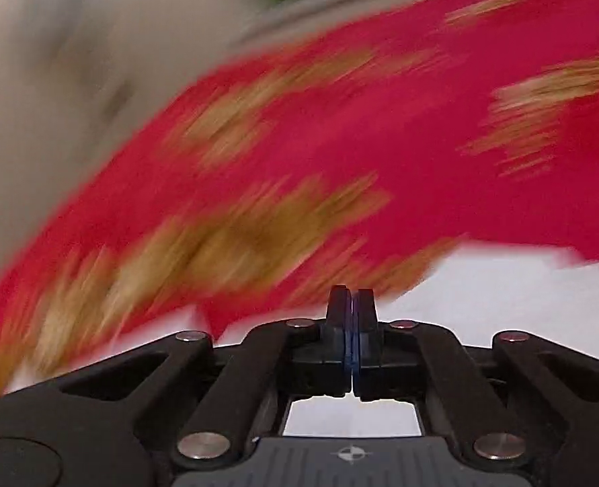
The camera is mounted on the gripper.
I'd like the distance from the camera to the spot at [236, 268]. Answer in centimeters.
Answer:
about 49.2 centimeters
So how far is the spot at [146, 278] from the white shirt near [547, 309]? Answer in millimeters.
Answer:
about 420 millimeters
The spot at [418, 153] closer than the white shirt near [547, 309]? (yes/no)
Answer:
no
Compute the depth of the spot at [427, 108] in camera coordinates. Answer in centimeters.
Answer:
about 63.7 centimeters
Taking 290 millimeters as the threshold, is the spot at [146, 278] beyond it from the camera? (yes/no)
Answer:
yes
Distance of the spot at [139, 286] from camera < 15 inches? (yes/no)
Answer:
no
